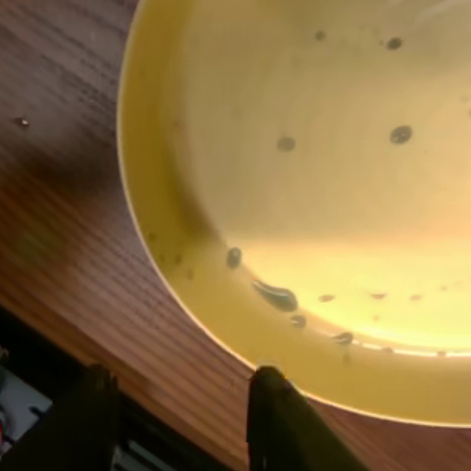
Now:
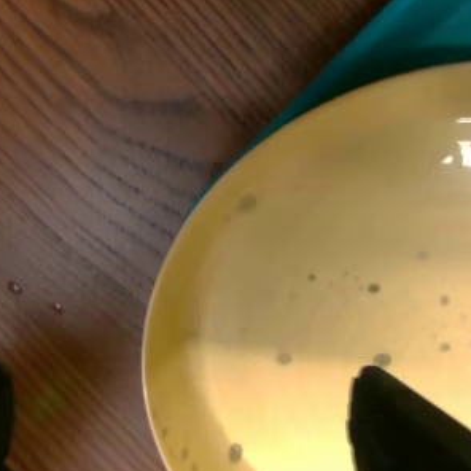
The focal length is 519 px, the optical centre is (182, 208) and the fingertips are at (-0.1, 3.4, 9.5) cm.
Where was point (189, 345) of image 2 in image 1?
[173, 138]
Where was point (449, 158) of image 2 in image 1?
out of view
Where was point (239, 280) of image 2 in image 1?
[230, 49]
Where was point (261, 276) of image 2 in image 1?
[257, 40]
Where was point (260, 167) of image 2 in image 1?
out of view
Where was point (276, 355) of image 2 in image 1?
[277, 141]
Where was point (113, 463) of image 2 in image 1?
[107, 288]
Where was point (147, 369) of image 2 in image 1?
[126, 173]
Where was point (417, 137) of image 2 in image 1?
out of view
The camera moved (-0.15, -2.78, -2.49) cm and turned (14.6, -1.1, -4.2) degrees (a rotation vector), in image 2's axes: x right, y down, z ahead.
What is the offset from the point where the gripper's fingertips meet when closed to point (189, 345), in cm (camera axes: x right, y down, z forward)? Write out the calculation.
Match in image 1: (173, 138)
Lens distortion: small
Without the rotation = (173, 138) rotated by (-14.6, 1.1, 4.2) degrees = (183, 271)
Disparity in y = 271 - 345 = -74 px
Pixels from centre = 271 - 208 = 63 px
Depth = (focal length * move down - pixels from centre * move ahead) / disparity = (519 * (-2.78) - 63 * (-2.49)) / (-74) = (-1442.82 - (-156.87)) / (-74) = -1285.95 / (-74) = 17.4 cm
Right of the camera = (x - centre x) * depth / focal length = (189 - 182) * 17.4 / 519 = 0.2 cm
Down from the camera = (y - centre y) * depth / focal length = (345 - 208) * 17.4 / 519 = 4.6 cm
Offset = (right, down, depth) - fingertips = (0.2, 4.6, 17.4) - (-0.1, 3.4, 9.5) = (0.3, 1.2, 7.9) cm
Would closing now pinch that exact spot? no
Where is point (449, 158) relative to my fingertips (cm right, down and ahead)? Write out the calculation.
Match in image 1: out of view, so can't triangulate
Depth by eye: about 14.2 cm
Right of the camera = (x - centre x) * depth / focal length = (449 - 182) * 14.2 / 519 = 7.3 cm
Down from the camera = (y - centre y) * depth / focal length = (158 - 208) * 14.2 / 519 = -1.4 cm
Offset = (right, down, depth) - fingertips = (7.3, -1.4, 14.2) - (-0.1, 3.4, 9.5) = (7.4, -4.8, 4.7) cm
Would closing now pinch that exact spot? no
